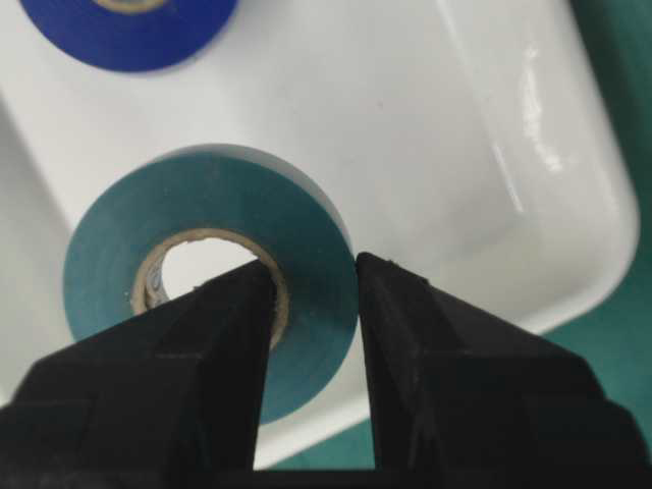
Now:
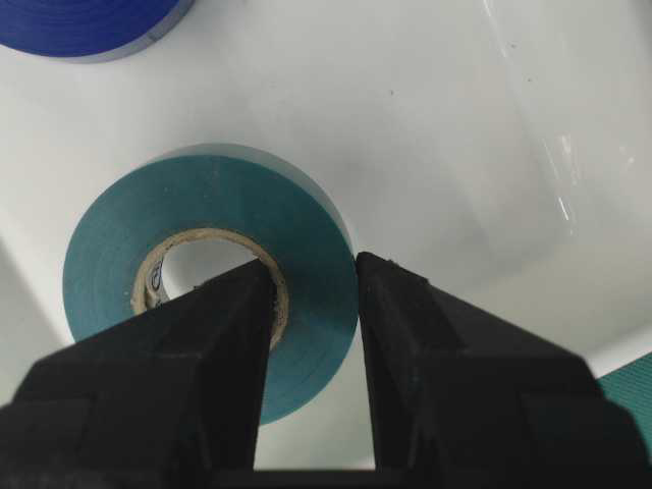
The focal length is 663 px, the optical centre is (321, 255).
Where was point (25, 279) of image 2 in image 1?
hidden
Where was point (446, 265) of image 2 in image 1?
[421, 246]
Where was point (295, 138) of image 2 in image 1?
[302, 141]
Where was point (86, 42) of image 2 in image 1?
[144, 63]
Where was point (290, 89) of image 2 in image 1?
[299, 102]
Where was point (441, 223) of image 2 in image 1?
[417, 213]
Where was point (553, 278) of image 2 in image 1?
[506, 259]
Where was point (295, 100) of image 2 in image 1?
[303, 111]
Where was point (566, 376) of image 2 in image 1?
on the gripper
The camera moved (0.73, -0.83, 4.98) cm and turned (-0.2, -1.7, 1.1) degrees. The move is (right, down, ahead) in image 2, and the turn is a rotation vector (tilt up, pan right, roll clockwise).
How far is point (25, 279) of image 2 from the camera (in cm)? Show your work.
Match in image 1: hidden, so can't triangulate
Estimated depth ≈ 19.7 cm
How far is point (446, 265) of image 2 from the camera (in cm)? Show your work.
Match in image 1: (421, 246)
Lens distortion: small
With the camera's turn undone = (421, 246) rotated by (0.2, 1.7, -1.1) degrees = (441, 242)
Shift in y = 242 - 265 = -23 px
Pixels from centre = 242 - 255 = -13 px
Depth = (focal length · move down - pixels from centre · move ahead) / shift = (663 · (-0.83) - (-13) · 4.98) / (-23) = (-550.29 - (-64.74)) / (-23) = -485.55 / (-23) = 21.1 cm
